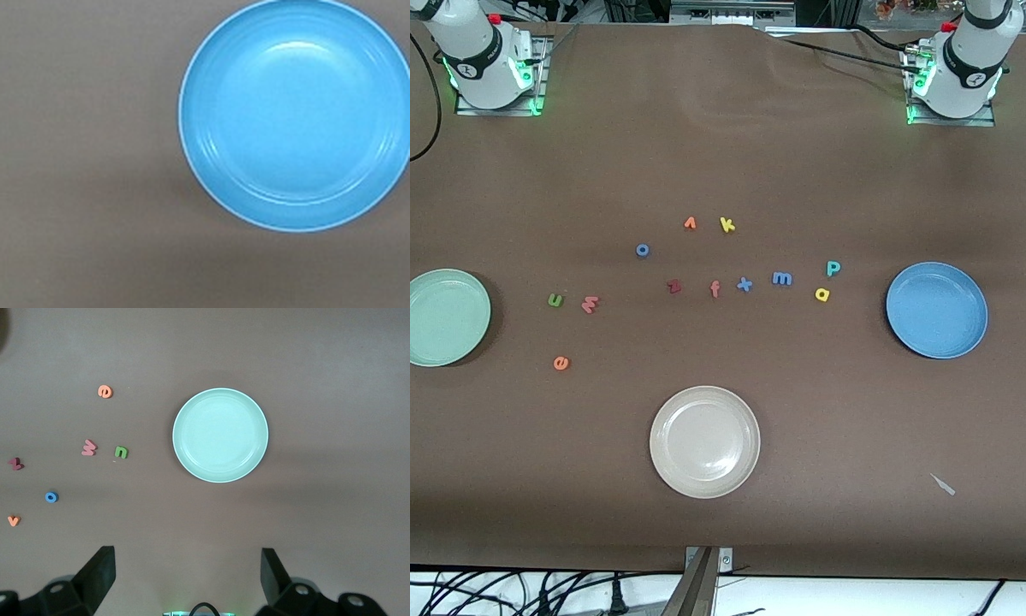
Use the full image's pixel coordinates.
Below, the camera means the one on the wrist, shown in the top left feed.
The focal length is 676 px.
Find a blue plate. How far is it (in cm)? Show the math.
Position in the image: (298, 113)
Opposite edges: (213, 198), (382, 30)
Size in the image = √((382 - 213)² + (198 - 30)²) = 238 px
Actual size ≈ 19.7 cm
Depth = focal length · actual size / size in the image = 676 · 19.7 / 238 = 56.0 cm
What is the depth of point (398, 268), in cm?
59.8
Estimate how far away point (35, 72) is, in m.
0.579
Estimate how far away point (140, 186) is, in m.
0.591
